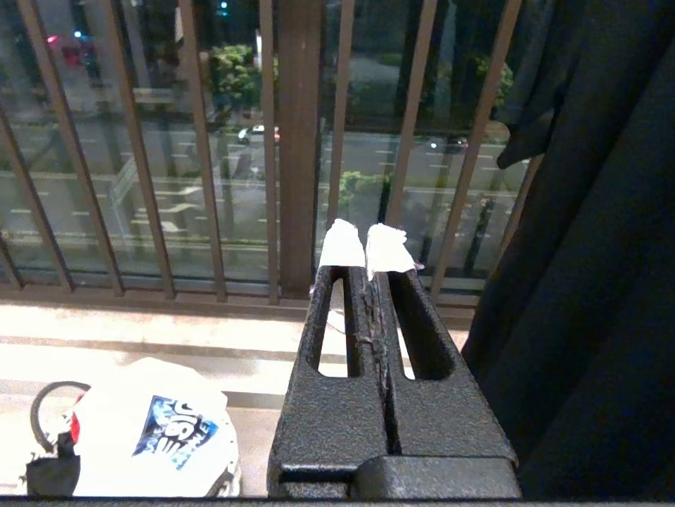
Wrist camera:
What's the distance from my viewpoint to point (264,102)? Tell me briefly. Roughly 80.3 cm.
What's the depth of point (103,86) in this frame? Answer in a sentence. I'd estimate 79.8 cm.
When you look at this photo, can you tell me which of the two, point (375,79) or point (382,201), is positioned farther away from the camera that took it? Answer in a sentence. That would be point (382,201).
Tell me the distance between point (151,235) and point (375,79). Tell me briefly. approx 61.3 cm
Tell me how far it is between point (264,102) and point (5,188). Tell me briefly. approx 61.4 cm
